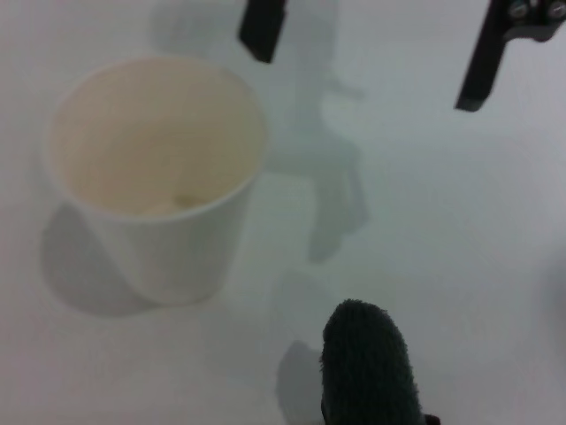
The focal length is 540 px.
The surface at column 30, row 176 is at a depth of 25.7 centimetres.
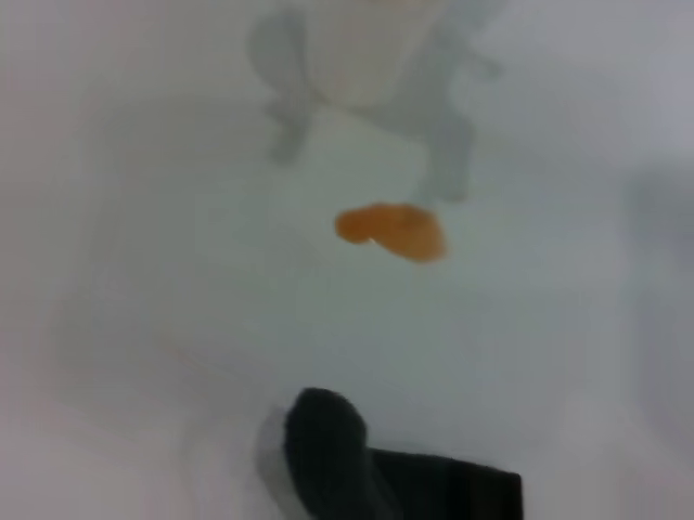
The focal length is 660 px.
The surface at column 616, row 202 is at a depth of 35.6 centimetres.
